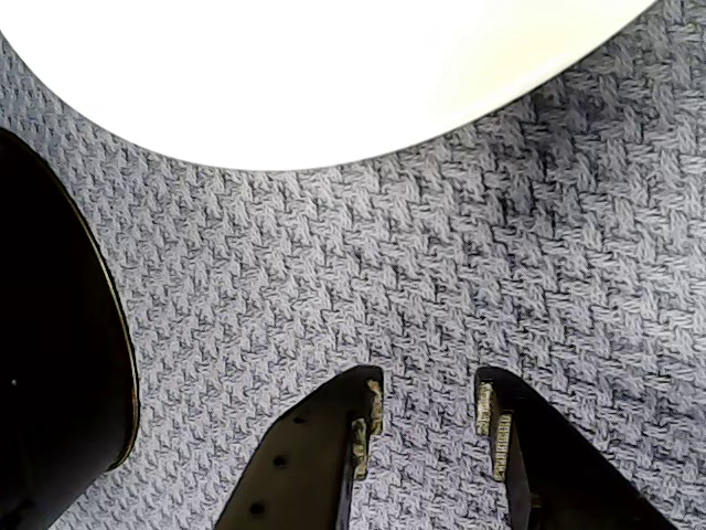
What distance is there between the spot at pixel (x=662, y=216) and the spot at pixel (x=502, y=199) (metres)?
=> 0.036 m
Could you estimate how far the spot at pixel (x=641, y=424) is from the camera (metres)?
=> 0.128 m
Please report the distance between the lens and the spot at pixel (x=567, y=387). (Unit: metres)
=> 0.136 m
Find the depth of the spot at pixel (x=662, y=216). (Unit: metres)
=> 0.112 m
